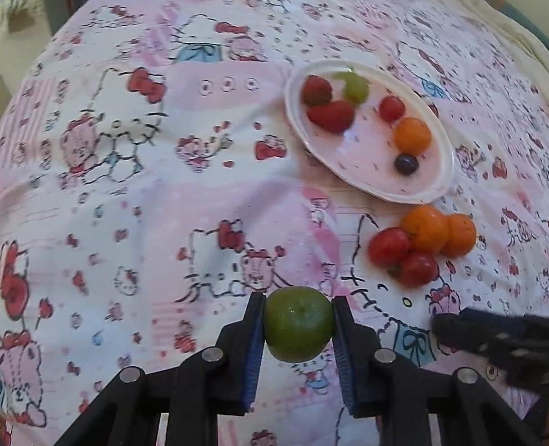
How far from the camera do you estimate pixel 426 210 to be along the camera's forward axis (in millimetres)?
209

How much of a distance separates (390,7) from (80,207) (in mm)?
647

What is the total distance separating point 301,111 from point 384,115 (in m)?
0.107

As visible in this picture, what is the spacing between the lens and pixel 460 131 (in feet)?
0.963

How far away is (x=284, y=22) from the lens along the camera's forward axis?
1.066 ft

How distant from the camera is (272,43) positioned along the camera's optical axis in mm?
292

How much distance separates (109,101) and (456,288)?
36.2cm

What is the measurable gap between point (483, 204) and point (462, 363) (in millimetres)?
181

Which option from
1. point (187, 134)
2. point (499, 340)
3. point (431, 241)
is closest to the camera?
point (499, 340)

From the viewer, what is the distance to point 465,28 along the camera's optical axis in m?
0.547

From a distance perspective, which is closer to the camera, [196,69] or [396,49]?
[196,69]

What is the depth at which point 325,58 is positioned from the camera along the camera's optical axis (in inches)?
11.60

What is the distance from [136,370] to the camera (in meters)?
0.068

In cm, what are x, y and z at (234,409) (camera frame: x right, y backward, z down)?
(-1.2, -6.2, 5.0)

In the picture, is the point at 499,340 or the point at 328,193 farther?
the point at 328,193

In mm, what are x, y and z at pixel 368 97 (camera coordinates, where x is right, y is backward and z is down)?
(112, -302, -156)

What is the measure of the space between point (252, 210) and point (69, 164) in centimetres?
17.1

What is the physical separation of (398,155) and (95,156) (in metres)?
0.289

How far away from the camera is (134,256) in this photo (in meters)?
0.166

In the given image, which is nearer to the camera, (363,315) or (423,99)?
(363,315)

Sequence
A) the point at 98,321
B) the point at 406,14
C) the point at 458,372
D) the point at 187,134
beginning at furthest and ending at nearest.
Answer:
the point at 406,14 → the point at 187,134 → the point at 98,321 → the point at 458,372

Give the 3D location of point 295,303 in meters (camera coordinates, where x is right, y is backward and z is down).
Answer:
(0.008, -0.104, 0.031)

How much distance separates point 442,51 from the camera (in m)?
0.395
